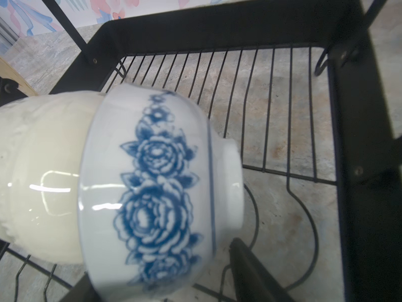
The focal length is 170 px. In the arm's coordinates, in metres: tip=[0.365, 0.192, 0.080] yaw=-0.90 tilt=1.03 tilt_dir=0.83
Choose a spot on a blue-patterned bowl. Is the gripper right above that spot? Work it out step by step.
Blue-patterned bowl: pixel (155, 183)
Spot straight below the gripper: (175, 247)
Gap right in the image ≈ 0.005 m (as if seen from straight overhead; perspective puts the point's pixel left of the landing spot)
Gap up in the image ≈ 0.018 m
Image right, in the arm's axes = (cos(yaw), sin(yaw)) = (cos(-0.90), sin(-0.90)) = (0.622, -0.783)
Image up, in the arm's axes = (-sin(yaw), cos(yaw)) = (0.783, 0.622)
Move = gap right × image right + gap up × image up = 0.005 × (0.622, -0.783) + 0.018 × (0.783, 0.622) = (0.017, 0.007) m
Target = tip + move = (0.365, 0.192) + (0.017, 0.007) = (0.382, 0.199) m
Length of the move = √(0.017² + 0.007²) = 0.018 m
Lined up (within 0.02 m)? 0.018 < 0.02, so yes
